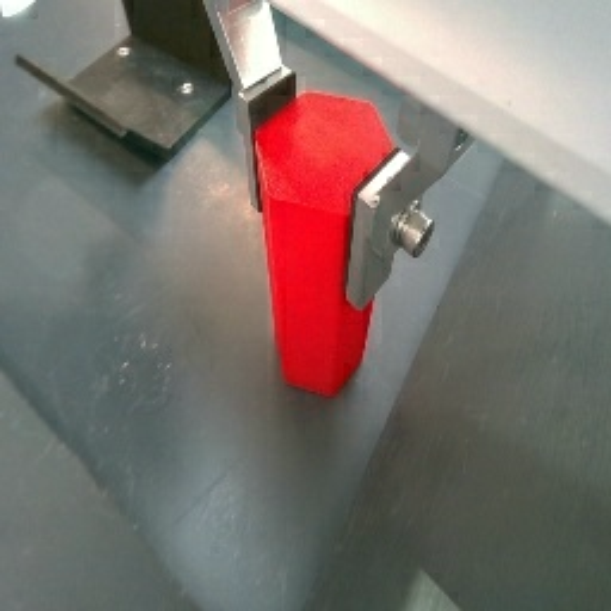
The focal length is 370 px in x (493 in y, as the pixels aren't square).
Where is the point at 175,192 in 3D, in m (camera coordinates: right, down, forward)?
(-0.088, -0.060, 0.264)

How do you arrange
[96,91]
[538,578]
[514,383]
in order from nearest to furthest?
[538,578] → [514,383] → [96,91]

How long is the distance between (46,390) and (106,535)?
0.273ft

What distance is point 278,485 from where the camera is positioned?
0.591ft

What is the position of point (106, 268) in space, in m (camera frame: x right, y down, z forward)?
(-0.122, -0.018, 0.236)

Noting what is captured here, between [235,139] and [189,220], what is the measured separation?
0.069m

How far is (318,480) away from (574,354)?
114 millimetres

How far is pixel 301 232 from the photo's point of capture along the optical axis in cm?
12.3

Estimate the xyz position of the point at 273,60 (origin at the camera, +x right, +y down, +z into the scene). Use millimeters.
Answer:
(-9, -65, 131)

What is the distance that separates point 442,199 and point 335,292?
0.517 ft

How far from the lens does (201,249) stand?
242mm

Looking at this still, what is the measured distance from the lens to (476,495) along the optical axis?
128mm

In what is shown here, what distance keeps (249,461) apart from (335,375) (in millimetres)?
53

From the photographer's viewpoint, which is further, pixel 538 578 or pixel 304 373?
pixel 304 373

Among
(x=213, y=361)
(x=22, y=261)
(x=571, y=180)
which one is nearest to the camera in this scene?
(x=571, y=180)

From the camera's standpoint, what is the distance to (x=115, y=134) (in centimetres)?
29.2

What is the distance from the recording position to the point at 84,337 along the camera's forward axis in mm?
215

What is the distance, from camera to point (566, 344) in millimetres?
139

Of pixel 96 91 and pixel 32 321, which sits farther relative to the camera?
pixel 96 91

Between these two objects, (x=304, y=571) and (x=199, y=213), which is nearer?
(x=304, y=571)

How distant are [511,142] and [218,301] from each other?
0.181m

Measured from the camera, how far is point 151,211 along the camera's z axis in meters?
0.257

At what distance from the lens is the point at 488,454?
0.440 feet
